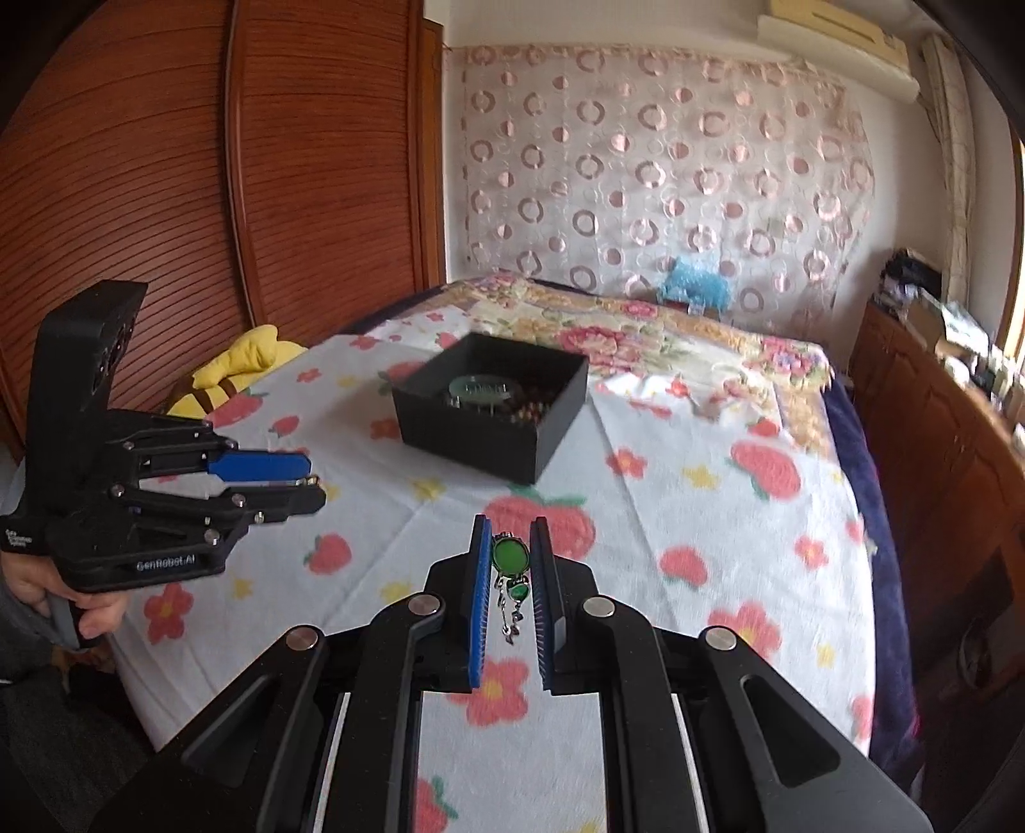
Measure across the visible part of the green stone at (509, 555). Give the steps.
Real span ≈ 1.2 cm
Edge pixels: (509, 537), (509, 577)
Span in pixels = 577 - 537 = 40 px
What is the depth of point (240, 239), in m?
0.70
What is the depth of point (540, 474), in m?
0.30
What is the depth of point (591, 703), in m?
0.17
